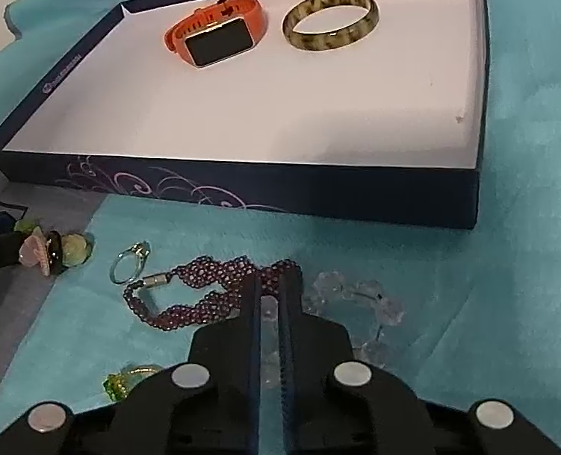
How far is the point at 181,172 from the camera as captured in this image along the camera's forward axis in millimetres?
188

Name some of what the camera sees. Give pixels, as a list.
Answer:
- purple chain (214,300)
- clear bead bracelet (355,292)

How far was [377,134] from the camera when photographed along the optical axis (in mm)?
200

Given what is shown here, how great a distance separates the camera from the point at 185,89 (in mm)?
273

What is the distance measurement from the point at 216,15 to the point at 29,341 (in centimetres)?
25.1

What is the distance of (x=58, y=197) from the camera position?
9.86 inches

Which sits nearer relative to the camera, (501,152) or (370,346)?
(370,346)

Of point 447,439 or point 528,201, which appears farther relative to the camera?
point 528,201

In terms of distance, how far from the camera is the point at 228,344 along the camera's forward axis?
0.314 ft

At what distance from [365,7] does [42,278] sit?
9.91 inches

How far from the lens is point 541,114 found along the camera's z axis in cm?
17.6

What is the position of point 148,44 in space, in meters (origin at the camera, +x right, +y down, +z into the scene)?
(-0.107, -0.146, 0.337)

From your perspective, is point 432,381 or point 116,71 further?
point 116,71

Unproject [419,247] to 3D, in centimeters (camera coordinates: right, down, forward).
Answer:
(5.0, 0.8, 16.0)

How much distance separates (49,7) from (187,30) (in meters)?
0.331

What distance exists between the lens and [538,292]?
134mm

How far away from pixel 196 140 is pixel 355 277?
123mm

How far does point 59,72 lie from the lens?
0.308 metres
